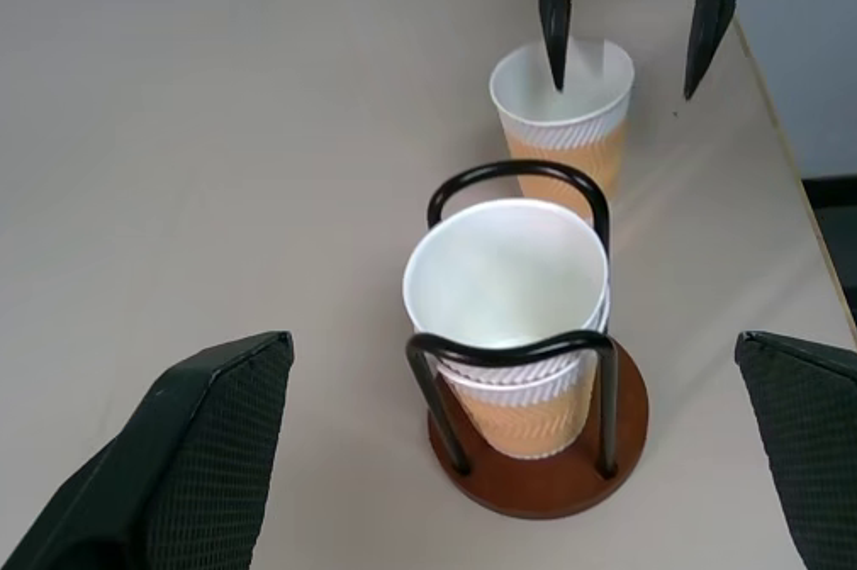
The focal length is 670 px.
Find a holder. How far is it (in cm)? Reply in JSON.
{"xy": [564, 484], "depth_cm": 29.9}
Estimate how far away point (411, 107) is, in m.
0.479
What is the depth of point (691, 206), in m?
0.383
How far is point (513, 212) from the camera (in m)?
0.271
